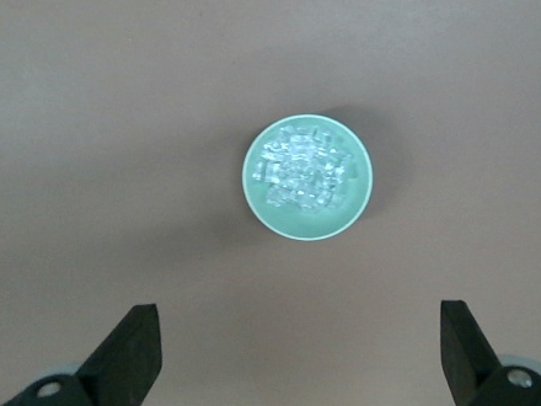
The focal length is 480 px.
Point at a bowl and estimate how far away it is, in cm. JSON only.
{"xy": [260, 201], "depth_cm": 51.4}
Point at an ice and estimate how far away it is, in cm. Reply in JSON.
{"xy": [304, 171], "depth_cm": 52.0}
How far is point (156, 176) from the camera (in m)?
0.549
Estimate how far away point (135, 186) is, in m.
0.551
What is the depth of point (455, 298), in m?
0.575
